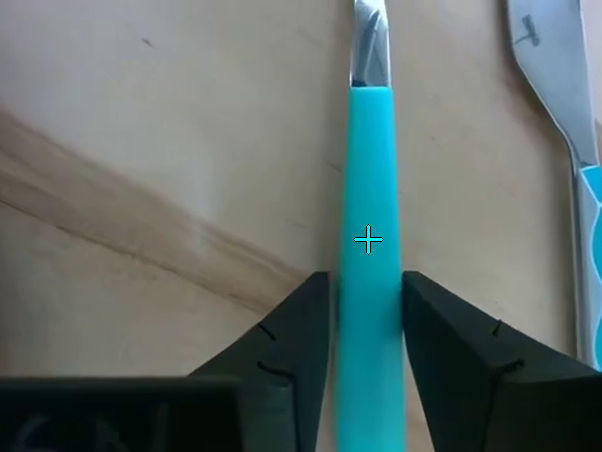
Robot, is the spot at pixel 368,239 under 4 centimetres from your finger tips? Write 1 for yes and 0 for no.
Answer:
1
